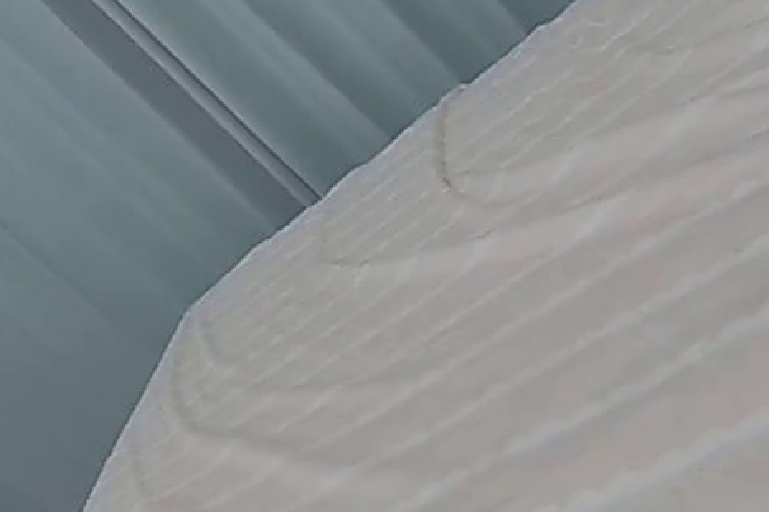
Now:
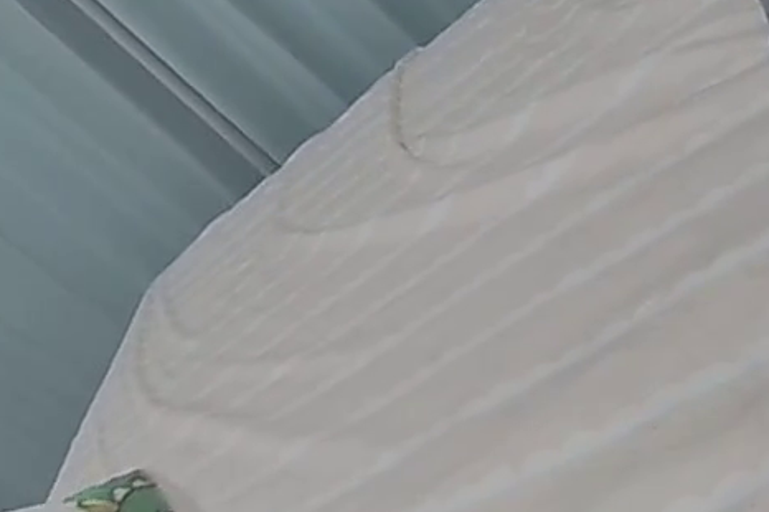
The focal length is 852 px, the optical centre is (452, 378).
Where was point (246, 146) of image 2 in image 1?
[287, 176]
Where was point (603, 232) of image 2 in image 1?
[650, 275]
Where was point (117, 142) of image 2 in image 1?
[160, 168]
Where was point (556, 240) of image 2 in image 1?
[603, 281]
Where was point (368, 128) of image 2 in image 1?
[411, 162]
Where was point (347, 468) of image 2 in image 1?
[388, 500]
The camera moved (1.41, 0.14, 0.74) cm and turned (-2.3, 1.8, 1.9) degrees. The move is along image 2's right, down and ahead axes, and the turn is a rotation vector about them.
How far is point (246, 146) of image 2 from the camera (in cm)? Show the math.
Same point in image 1: (287, 176)
Lens distortion: small
With the camera's turn undone = (287, 176) rotated by (2.3, -1.8, -1.9) degrees = (250, 144)
Shift in x = 250 - 246 = 4 px, too small to triangulate
Estimated depth ≈ 178.8 cm
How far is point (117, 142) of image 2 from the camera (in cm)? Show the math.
Same point in image 1: (160, 168)
Lens distortion: too large to triangulate
Estimated depth ≈ 177.1 cm
